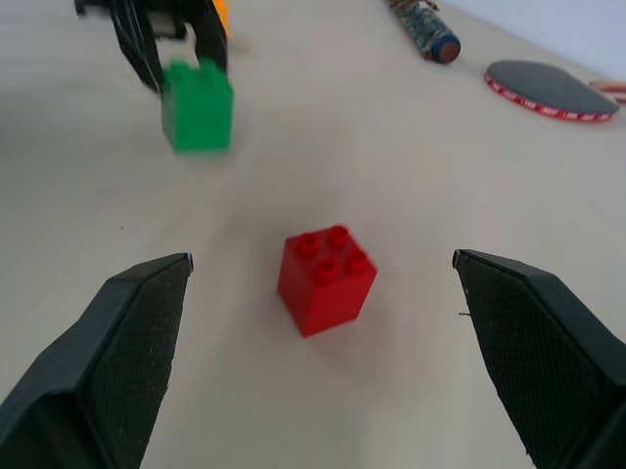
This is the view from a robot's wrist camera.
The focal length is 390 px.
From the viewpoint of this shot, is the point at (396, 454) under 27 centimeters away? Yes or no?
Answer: yes
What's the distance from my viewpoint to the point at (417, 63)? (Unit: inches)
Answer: Roughly 18.9 inches from the viewpoint.
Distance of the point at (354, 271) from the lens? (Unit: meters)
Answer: The depth is 0.167 meters.
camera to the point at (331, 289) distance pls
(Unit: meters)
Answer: Approximately 0.163 meters.
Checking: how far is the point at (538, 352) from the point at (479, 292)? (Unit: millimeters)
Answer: 24 millimeters
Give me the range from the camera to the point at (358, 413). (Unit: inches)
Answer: Somewhere near 6.1 inches.
